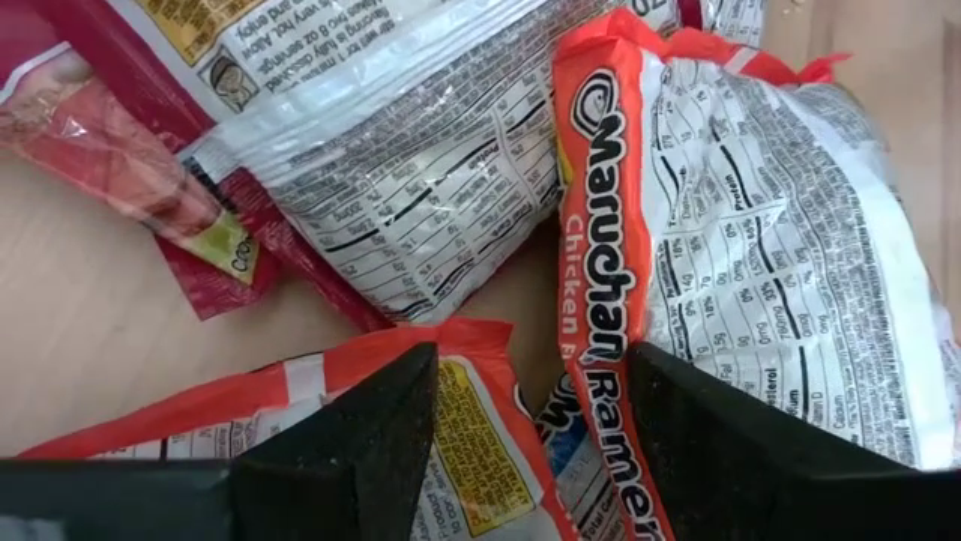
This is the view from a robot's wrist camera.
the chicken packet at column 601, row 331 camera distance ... 11 centimeters.
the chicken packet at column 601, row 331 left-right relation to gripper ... Right.
